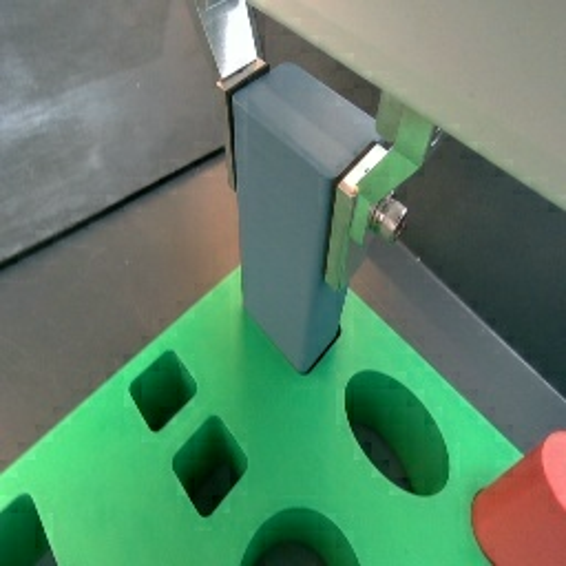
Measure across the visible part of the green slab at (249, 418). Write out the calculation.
Actual span: about 20.6 cm
Edges: (67, 418), (483, 418)
Span in the image = 483 - 67 = 416 px
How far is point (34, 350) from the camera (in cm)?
23.9
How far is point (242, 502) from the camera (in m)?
0.150
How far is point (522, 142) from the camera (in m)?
0.064
